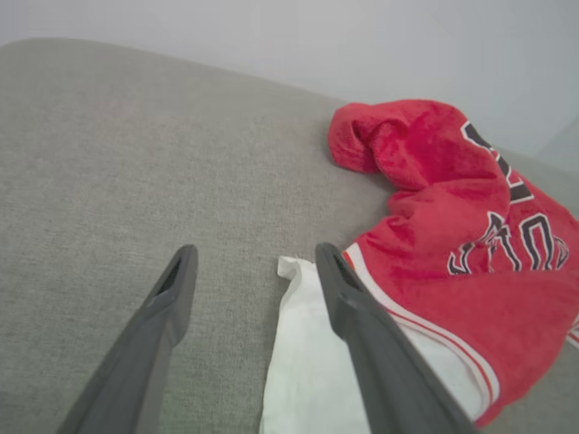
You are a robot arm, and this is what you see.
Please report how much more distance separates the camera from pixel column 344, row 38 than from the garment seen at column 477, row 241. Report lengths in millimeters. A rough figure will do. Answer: Roughly 272 mm farther from the camera.
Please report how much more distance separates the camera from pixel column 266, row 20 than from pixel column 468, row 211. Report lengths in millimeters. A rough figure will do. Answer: Roughly 237 mm farther from the camera.
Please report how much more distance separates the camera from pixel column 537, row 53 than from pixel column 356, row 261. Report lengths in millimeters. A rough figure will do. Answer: Roughly 353 mm farther from the camera.
